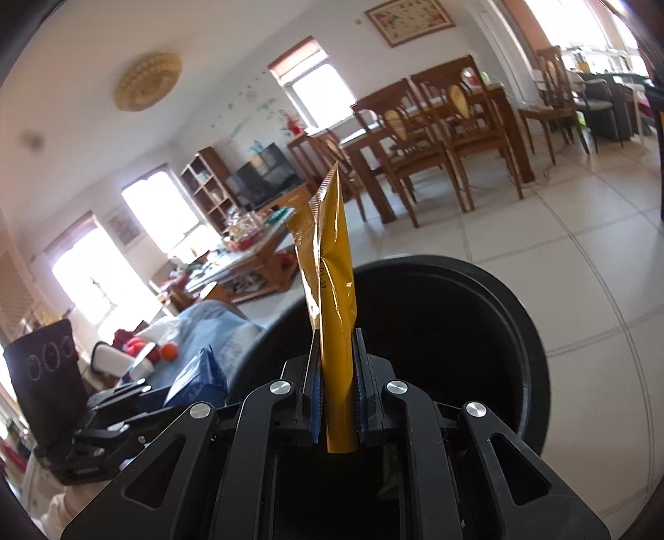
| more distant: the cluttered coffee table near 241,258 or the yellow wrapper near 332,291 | the cluttered coffee table |
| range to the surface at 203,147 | 4.15 m |
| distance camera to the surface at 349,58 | 2.65 m |
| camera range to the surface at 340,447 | 0.08 m |
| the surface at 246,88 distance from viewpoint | 3.24 m |
